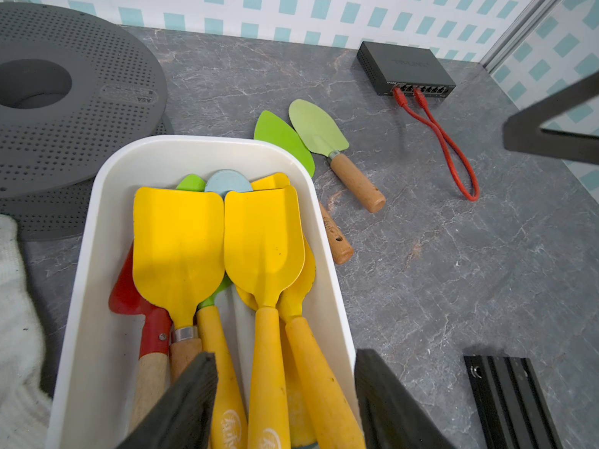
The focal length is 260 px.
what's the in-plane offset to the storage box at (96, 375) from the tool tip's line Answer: left: 0.109 m, down: 0.055 m
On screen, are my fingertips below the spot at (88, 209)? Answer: yes
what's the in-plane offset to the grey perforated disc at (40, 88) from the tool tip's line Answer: left: 0.214 m, up: 0.084 m
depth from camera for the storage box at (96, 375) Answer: 0.149 m
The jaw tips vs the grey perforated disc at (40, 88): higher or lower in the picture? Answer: lower
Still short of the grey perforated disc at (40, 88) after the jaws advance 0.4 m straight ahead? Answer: no
